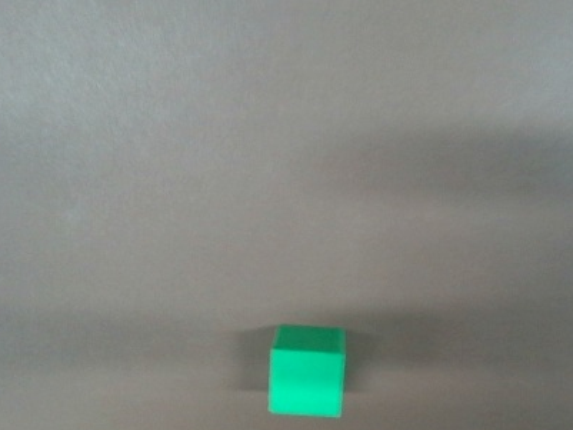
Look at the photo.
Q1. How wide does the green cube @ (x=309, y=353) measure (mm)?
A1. about 34 mm

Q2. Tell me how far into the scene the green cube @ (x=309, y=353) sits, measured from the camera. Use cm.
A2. about 25.6 cm

